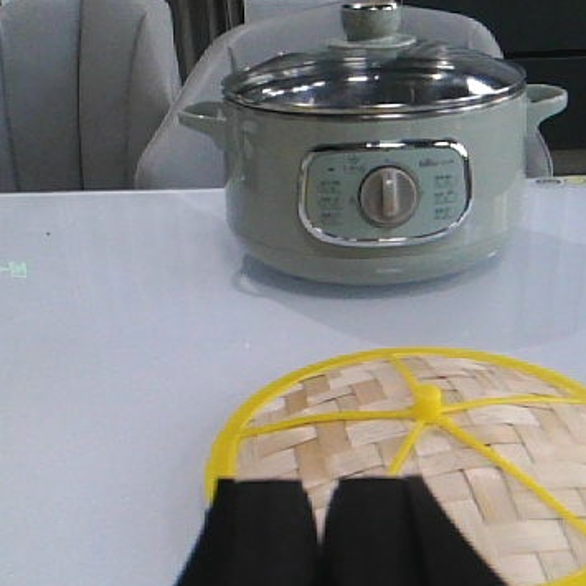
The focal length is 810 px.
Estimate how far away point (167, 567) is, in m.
0.367
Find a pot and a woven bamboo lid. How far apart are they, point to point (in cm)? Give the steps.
Pot: at (373, 147), depth ≈ 54.8 cm
Woven bamboo lid: at (542, 474), depth ≈ 36.3 cm
Difference across the image ≈ 19.4 cm
Depth difference = 54.8 - 36.3 = 18.5 cm
Total distance = sqrt(difference across the image^2 + depth difference^2) = sqrt(19.4^2 + 18.5^2) = 26.8 cm
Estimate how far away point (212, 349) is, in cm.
55.1
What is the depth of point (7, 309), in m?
0.622
